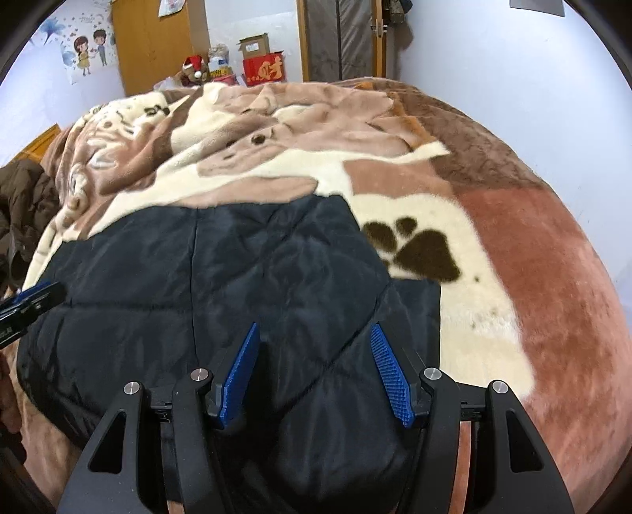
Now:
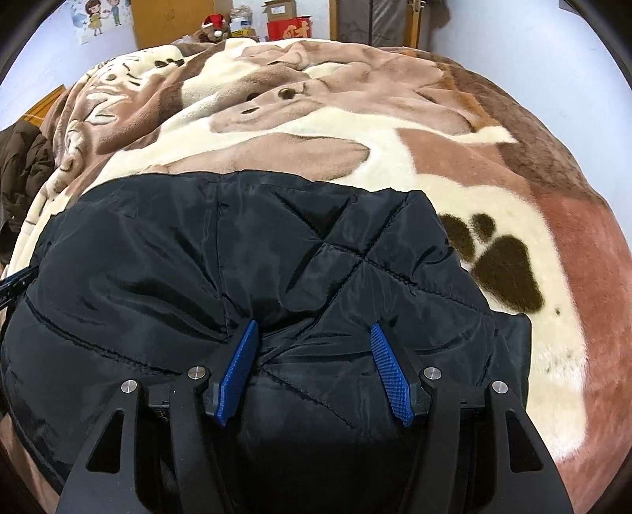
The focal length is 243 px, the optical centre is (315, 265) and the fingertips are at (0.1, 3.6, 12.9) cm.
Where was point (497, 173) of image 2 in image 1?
[423, 183]
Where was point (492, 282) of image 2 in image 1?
[412, 265]
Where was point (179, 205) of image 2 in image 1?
[169, 232]
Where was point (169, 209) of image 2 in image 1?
[162, 236]
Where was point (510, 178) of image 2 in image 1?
[435, 184]
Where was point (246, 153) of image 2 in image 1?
[227, 193]
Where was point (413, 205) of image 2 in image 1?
[327, 207]
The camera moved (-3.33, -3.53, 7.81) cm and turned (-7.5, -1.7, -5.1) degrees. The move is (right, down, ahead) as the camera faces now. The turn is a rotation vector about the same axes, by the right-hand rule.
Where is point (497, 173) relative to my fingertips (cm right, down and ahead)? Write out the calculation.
Same point in image 1: (423, 183)
Lens distortion: too large to triangulate
Depth ≈ 20.5 cm
Right of the camera ≈ 20.9 cm
Down from the camera ≈ -10.5 cm
Offset = (right, down, depth) − fingertips = (20.9, -10.5, 20.5) − (0.1, 3.6, 12.9) = (20.8, -14.1, 7.6) cm
If I closed now, would that point be between the fingertips? no
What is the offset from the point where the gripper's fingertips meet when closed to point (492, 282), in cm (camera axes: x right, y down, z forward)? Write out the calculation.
Same point in image 1: (412, 265)
Lens distortion: too large to triangulate
Depth ≈ 15.5 cm
Right of the camera ≈ 14.1 cm
Down from the camera ≈ 1.3 cm
Offset = (right, down, depth) − fingertips = (14.1, 1.3, 15.5) − (0.1, 3.6, 12.9) = (14.0, -2.3, 2.6) cm
If I closed now, would that point be between the fingertips? no
